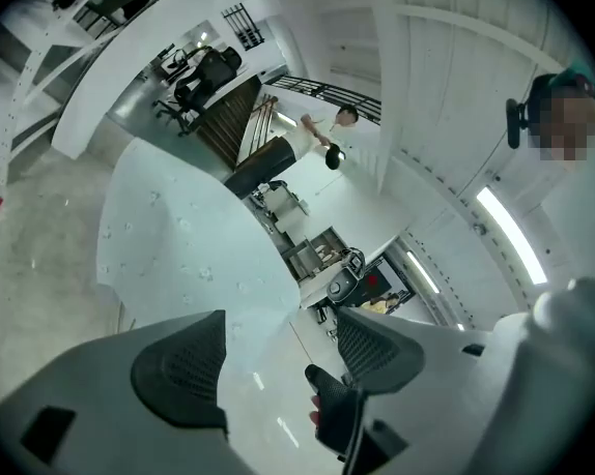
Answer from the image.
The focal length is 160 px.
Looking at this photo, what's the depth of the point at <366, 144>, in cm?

I'd say 257.8 centimetres.

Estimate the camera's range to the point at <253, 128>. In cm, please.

Somewhere near 358.6 centimetres.

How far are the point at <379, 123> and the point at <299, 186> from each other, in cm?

It comes to 239.3 centimetres.

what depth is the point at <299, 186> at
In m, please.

Roughly 4.003 metres.

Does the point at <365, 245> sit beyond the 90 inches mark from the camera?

yes

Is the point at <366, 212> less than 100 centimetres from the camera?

no

